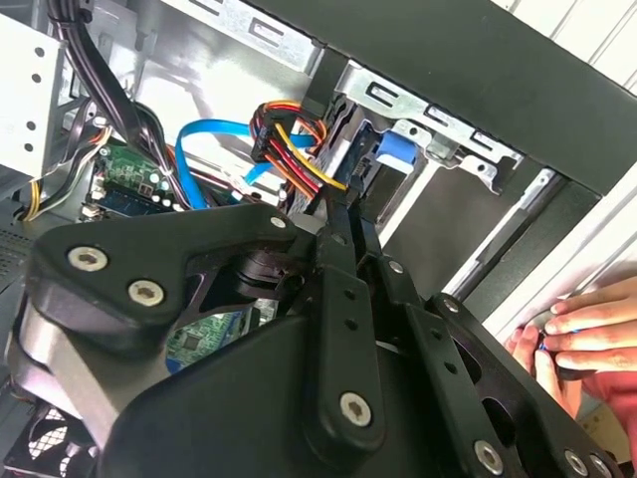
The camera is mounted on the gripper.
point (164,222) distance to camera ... 8.7 cm.
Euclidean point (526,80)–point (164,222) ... 13.3 cm.
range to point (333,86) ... 14.6 cm.
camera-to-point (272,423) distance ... 6.2 cm.
